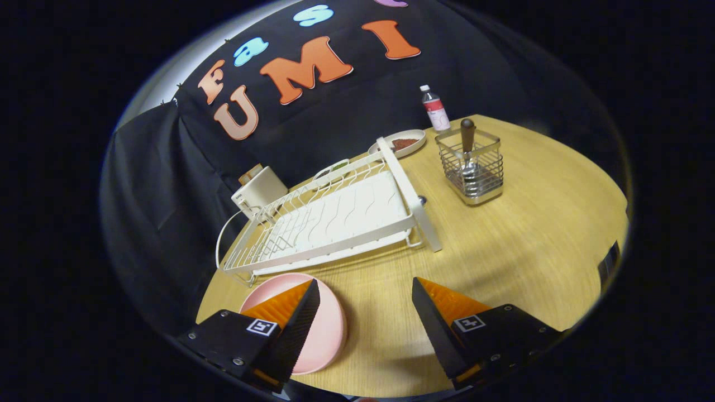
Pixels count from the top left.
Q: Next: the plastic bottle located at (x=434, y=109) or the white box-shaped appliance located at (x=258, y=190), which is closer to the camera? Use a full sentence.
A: Of the plastic bottle located at (x=434, y=109) and the white box-shaped appliance located at (x=258, y=190), the lower depth value goes to the plastic bottle.
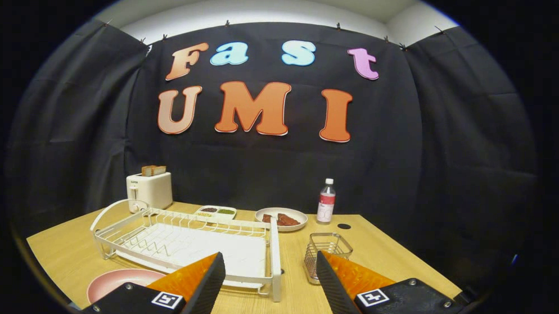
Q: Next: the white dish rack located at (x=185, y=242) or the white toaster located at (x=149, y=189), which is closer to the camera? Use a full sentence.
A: Of the white dish rack located at (x=185, y=242) and the white toaster located at (x=149, y=189), the lower depth value goes to the white dish rack.
